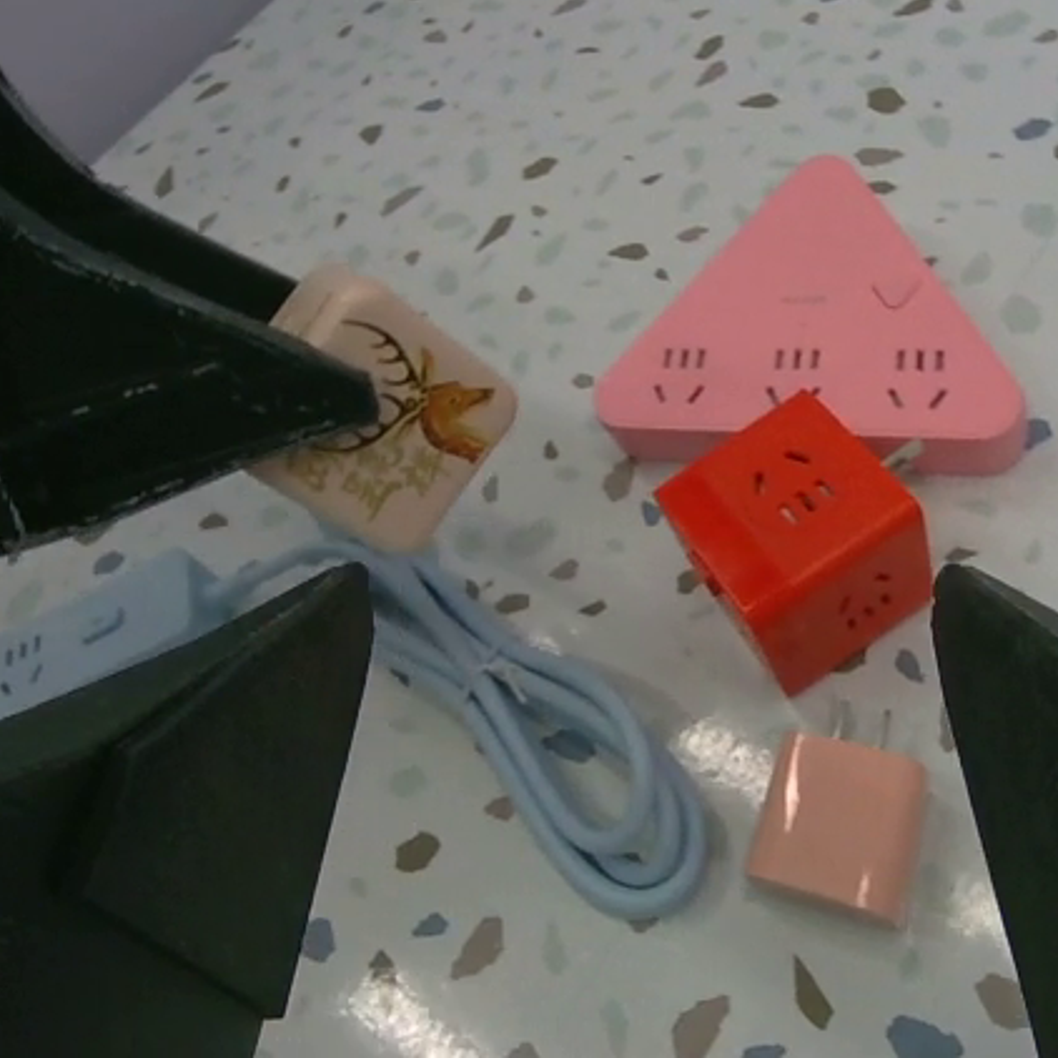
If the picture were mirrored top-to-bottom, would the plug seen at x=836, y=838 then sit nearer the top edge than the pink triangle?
Yes
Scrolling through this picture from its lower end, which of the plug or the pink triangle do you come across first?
The plug
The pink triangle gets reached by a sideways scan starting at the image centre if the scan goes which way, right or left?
Right
